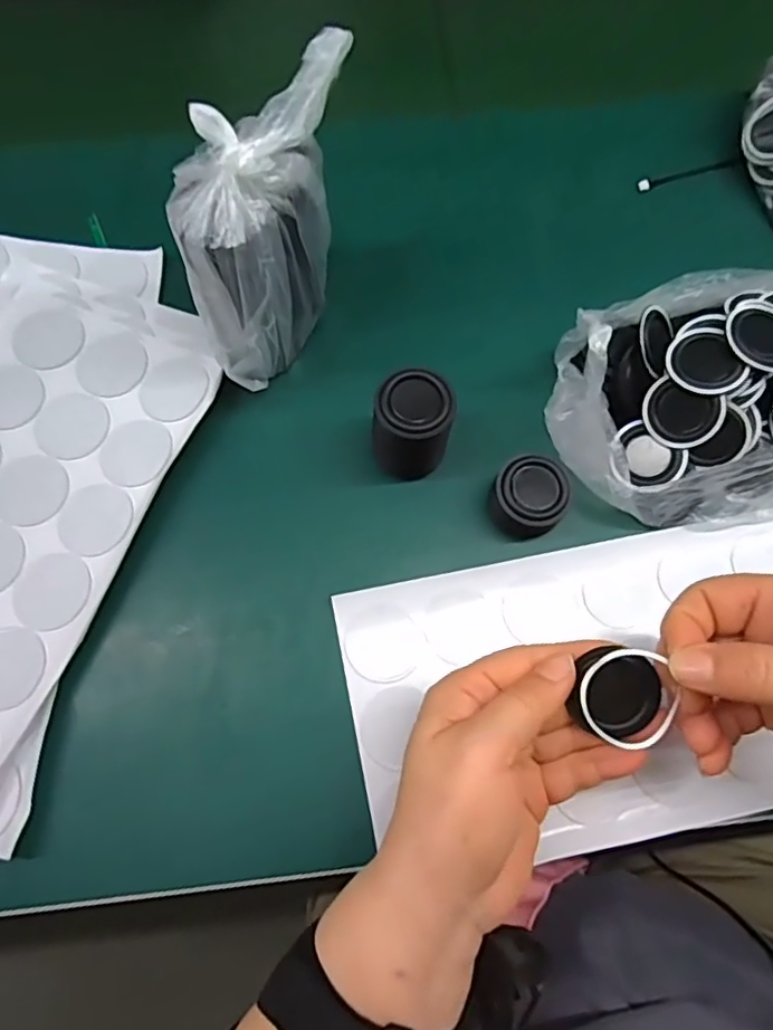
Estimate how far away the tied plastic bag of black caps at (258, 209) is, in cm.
32.3
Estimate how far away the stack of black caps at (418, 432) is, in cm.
34.2
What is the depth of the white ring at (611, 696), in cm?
25.2
